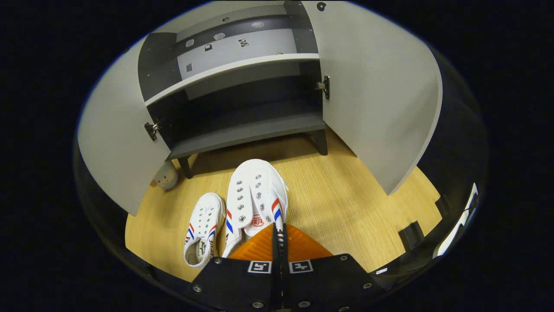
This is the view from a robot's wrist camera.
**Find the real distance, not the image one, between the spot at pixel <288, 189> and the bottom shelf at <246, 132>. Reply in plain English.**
Between the spot at pixel <288, 189> and the bottom shelf at <246, 132>, the distance is 20.7 centimetres.

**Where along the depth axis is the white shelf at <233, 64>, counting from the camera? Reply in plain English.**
The range from the camera to the white shelf at <233, 64> is 21.0 centimetres.

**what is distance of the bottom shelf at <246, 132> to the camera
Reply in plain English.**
The estimated depth of the bottom shelf at <246, 132> from the camera is 36.1 centimetres.

